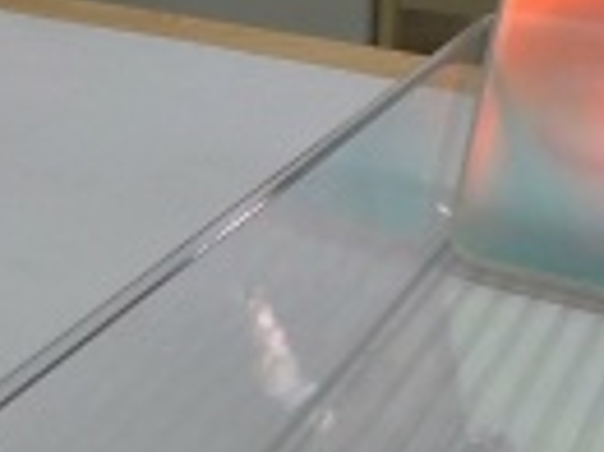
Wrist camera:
In the actual world, the spot at (597, 126) is how far from the spot at (550, 362)? Use m. -> The distance is about 0.074 metres.
What's the additional depth of the spot at (583, 159) compared with the spot at (546, 431)? Use m. -> By about 0.051 metres.
please estimate depth for the spot at (550, 362)
Use m. -> The depth is 0.283 metres.
What depth would a depth sensor at the camera report for the spot at (297, 279)? Use m. -> Depth: 0.241 metres.
is the spot at (541, 274) nearer to camera compared to the spot at (182, 126) -> yes
how far the spot at (182, 126) from the spot at (583, 159)
Use m. -> roughly 0.185 metres
Depth reading at the spot at (597, 126)? Use m. -> 0.307 metres.
